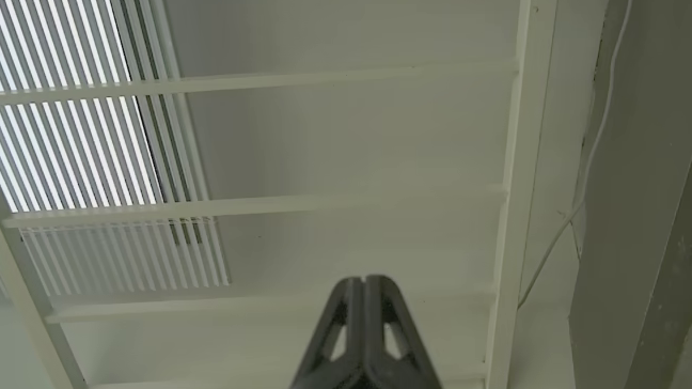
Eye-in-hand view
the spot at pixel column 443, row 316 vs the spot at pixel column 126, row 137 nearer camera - The spot at pixel column 126, row 137.
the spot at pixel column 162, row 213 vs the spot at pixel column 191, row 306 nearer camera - The spot at pixel column 162, row 213.
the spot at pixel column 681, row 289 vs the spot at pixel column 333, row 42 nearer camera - The spot at pixel column 681, row 289.
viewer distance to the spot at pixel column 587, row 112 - 38 in.
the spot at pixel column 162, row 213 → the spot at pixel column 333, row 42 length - 16 in.
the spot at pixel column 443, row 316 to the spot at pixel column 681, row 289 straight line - 18 in.
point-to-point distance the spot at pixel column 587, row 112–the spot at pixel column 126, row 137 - 31 in.
